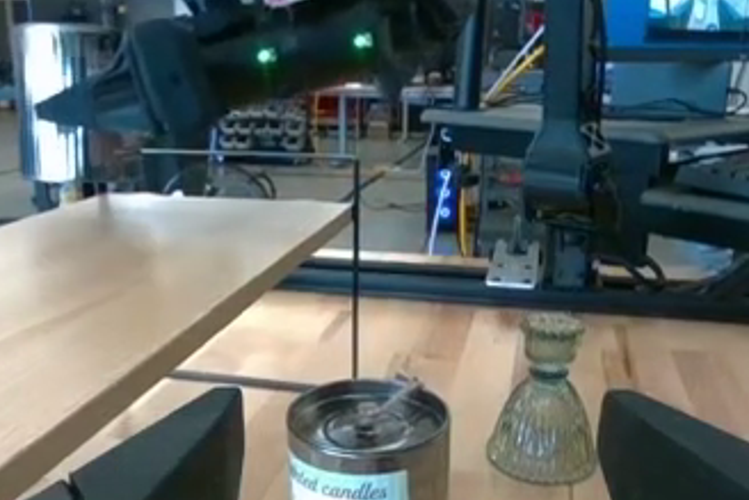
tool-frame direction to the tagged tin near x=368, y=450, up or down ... down
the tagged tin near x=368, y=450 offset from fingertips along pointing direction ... 16.2 centimeters
